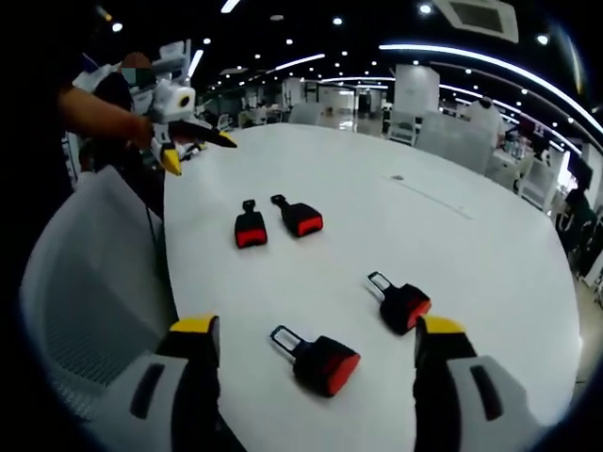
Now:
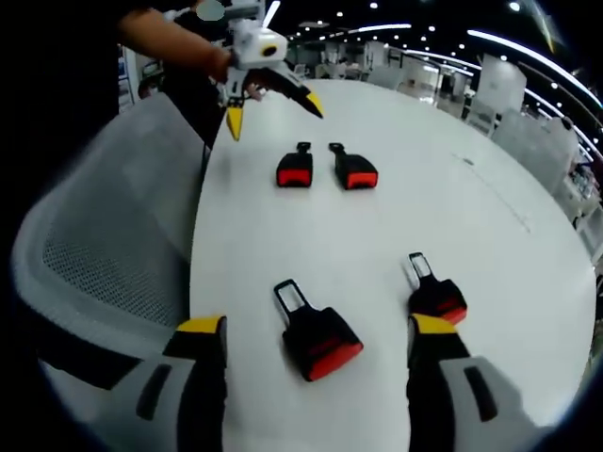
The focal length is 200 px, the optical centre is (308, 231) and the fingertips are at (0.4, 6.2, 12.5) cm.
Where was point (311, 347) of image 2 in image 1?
[324, 367]
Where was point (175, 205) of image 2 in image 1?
[139, 278]
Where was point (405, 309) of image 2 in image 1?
[379, 318]
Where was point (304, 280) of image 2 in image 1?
[291, 321]
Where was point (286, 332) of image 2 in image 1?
[295, 365]
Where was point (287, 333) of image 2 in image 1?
[296, 366]
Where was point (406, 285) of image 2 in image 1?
[373, 300]
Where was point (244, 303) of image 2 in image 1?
[250, 355]
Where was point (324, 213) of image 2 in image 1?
[286, 262]
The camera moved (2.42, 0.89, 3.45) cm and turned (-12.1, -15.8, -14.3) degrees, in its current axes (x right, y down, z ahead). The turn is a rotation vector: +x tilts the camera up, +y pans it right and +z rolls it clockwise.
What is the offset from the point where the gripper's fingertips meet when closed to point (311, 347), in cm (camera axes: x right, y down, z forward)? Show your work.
In image 1: (324, 367)
Lens distortion: too large to triangulate
Depth by eye ~ 12.1 cm
Right of the camera ~ 0.2 cm
Down from the camera ~ 8.0 cm
From the fingertips = (right, down, depth) - fingertips = (0.2, 8.0, 12.1) - (0.4, 6.2, 12.5) = (-0.2, 1.8, -0.4) cm
Between the fingers? no
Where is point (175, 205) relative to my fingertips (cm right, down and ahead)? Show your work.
In image 1: (139, 278)
Lens distortion: too large to triangulate
Depth by eye ~ 24.6 cm
Right of the camera ~ -19.5 cm
Down from the camera ~ -3.8 cm
From the fingertips = (right, down, depth) - fingertips = (-19.5, -3.8, 24.6) - (0.4, 6.2, 12.5) = (-19.9, -10.0, 12.1) cm
Between the fingers? no
